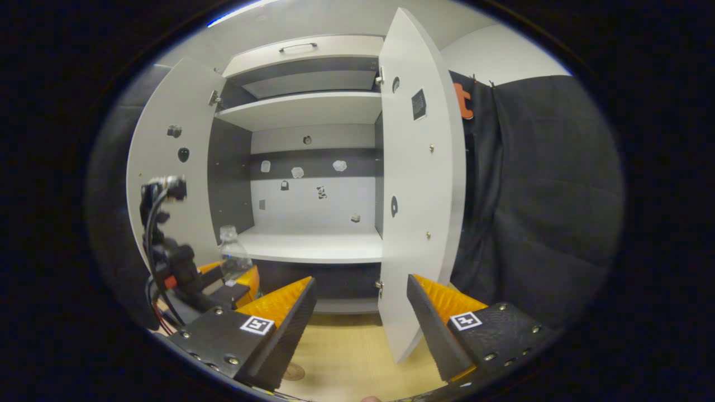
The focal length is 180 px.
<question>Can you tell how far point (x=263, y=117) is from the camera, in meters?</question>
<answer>0.456</answer>
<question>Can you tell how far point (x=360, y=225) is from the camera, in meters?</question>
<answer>0.700</answer>
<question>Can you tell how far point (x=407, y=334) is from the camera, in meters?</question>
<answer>0.219</answer>
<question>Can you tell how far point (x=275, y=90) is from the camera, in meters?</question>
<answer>0.512</answer>
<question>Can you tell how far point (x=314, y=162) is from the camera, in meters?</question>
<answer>0.640</answer>
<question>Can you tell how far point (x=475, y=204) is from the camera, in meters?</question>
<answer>0.780</answer>
